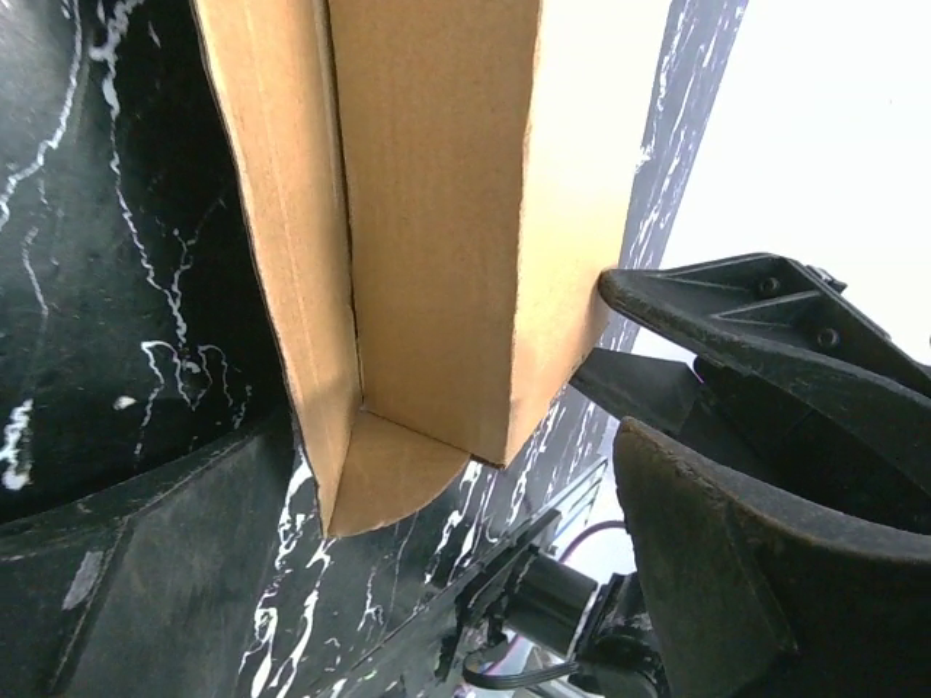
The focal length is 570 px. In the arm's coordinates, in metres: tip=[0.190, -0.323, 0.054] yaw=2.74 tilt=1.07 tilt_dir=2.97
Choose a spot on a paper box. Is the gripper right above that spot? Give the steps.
Paper box: pixel (434, 311)
Going straight down, the gripper lands at: (355, 386)
Offset right in the picture ≈ 0.006 m
Offset up in the picture ≈ 0.029 m
Picture right, in the arm's axes = (cos(yaw), sin(yaw)) = (cos(2.74), sin(2.74)) = (-0.920, 0.391)
Picture up, in the arm's axes = (-sin(yaw), cos(yaw)) = (-0.391, -0.920)
Move = offset right × picture right + offset up × picture up = 0.006 × (-0.920, 0.391) + 0.029 × (-0.391, -0.920) = (-0.017, -0.024) m
New position = tip + move = (0.190, -0.323) + (-0.017, -0.024) = (0.173, -0.347) m
Distance to move = √((-0.017)² + (-0.024)²) = 0.029 m
Lined up (within 0.02 m)? 0.029 ≥ 0.02, so no
